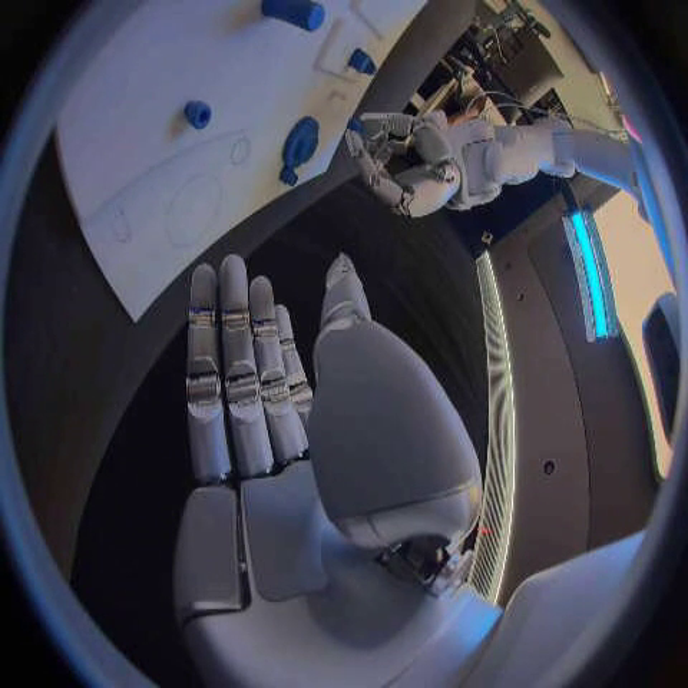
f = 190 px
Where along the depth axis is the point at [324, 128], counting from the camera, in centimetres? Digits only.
22.1
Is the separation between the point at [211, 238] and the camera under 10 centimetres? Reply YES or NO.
NO
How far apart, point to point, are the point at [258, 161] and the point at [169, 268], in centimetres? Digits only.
13.1
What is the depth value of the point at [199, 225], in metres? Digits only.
0.152
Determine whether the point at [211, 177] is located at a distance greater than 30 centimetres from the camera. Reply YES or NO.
NO
